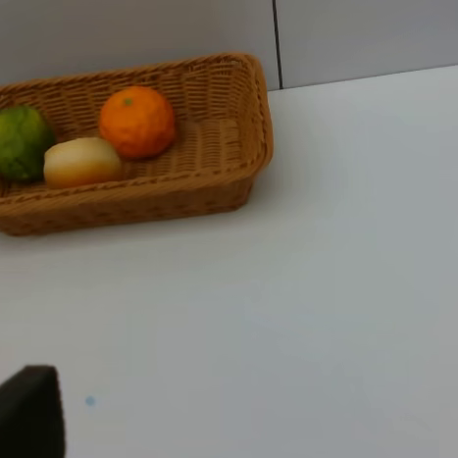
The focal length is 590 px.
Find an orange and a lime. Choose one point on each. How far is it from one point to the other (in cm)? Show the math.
Orange: at (136, 123), depth ≈ 56.3 cm
Lime: at (19, 134), depth ≈ 55.4 cm
Gap in the image plane ≈ 10.8 cm
Depth gap = 56.3 − 55.4 = 0.9 cm
Total distance = √(gap in the image plane² + depth gap²) = √(10.8² + 0.9²) = 10.8 cm
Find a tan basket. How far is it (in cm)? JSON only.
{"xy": [204, 176], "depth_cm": 48.6}
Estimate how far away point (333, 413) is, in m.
0.397
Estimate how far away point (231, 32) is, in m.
0.617
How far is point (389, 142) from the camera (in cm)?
59.1
